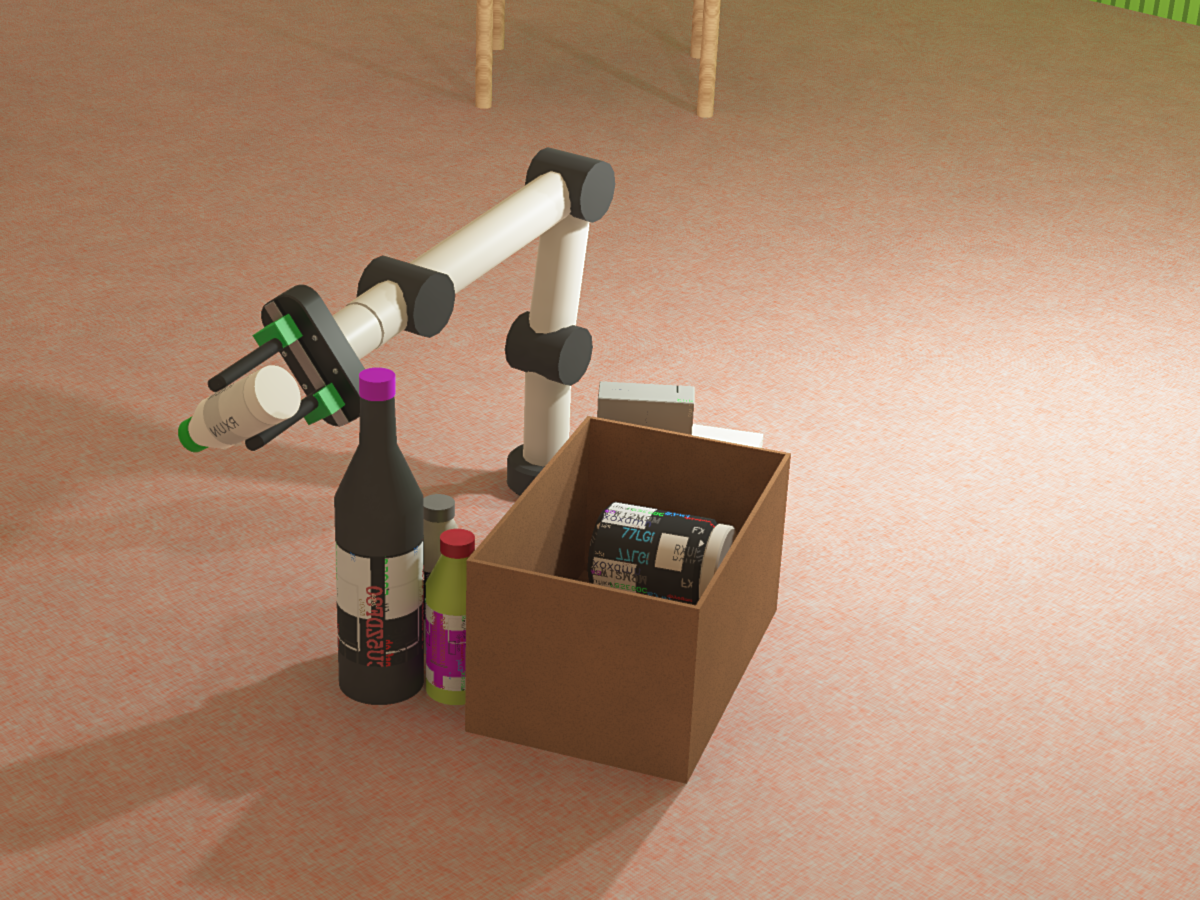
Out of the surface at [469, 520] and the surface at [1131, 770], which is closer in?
I'd say the surface at [1131, 770].
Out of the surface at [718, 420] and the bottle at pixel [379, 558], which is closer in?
I'd say the bottle at pixel [379, 558].
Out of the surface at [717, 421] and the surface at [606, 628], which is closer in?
I'd say the surface at [606, 628].
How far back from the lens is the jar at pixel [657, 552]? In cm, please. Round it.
Close to 176 centimetres.
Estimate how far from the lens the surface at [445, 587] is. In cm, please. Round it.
That's 166 centimetres.
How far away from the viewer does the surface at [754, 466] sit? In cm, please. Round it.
Roughly 181 centimetres.
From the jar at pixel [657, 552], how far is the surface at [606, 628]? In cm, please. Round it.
Straight line: 20 centimetres.
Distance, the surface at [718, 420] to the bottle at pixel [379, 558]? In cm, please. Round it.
~70 centimetres
